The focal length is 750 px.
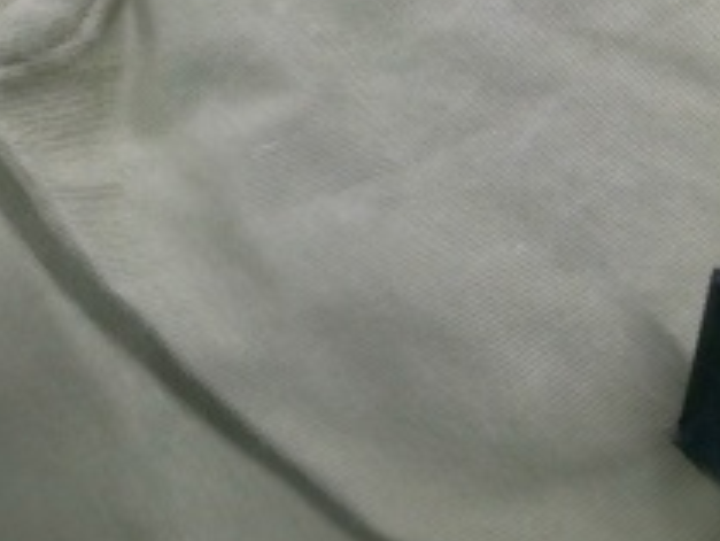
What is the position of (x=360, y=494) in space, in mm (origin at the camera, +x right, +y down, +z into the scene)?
(0, 27, 93)

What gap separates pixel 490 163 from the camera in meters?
0.118

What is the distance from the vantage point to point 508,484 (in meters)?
0.096

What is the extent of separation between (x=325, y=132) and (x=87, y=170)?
3.7cm

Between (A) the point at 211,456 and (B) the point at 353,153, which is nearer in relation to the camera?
(A) the point at 211,456

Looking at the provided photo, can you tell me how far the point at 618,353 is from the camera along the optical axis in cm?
10.6

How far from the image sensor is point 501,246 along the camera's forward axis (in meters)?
0.112

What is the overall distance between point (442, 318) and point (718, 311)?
0.033 meters

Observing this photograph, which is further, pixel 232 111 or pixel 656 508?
pixel 232 111

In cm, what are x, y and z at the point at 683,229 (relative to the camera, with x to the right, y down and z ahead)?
(4.6, -0.6, 11.6)

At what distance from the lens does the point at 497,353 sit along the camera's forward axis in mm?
104

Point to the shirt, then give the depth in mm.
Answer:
[418, 232], 111 mm

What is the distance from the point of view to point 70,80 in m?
0.113

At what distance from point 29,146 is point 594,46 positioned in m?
0.094

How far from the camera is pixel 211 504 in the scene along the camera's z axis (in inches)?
3.56

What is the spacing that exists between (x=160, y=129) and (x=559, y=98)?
64 millimetres

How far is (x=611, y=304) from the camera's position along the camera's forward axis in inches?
4.31
